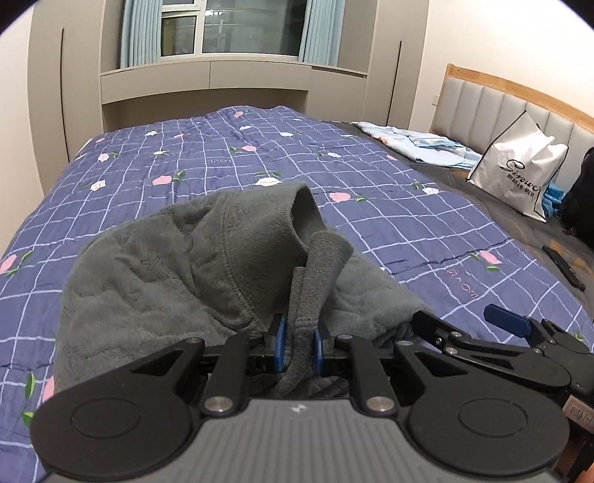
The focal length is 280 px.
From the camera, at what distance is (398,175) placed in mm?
625

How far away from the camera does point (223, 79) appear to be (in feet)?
4.58

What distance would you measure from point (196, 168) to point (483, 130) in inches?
63.37

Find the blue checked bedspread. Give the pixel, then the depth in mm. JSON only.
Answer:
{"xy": [390, 208], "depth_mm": 461}

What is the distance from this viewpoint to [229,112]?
1.08 metres

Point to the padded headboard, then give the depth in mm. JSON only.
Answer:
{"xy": [482, 100], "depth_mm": 1194}

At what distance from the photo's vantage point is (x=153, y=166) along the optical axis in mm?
571

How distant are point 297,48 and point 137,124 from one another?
158.8 cm

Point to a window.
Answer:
[238,26]

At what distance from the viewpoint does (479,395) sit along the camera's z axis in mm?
55

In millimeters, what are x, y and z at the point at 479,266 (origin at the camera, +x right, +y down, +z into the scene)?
(275, 14, 356)

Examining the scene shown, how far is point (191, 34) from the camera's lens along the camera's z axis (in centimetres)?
153.9

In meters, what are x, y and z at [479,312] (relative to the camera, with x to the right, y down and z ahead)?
(0.215, 0.065, 0.275)

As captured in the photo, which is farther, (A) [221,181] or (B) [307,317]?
(A) [221,181]

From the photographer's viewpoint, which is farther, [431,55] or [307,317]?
[431,55]

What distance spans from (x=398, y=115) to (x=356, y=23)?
35.01 inches

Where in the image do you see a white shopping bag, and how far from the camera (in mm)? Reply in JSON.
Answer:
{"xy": [520, 174], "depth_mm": 641}

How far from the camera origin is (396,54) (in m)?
1.64

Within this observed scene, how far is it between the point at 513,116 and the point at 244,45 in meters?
2.15

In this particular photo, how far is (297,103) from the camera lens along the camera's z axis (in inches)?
68.22

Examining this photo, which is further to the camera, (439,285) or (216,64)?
(216,64)
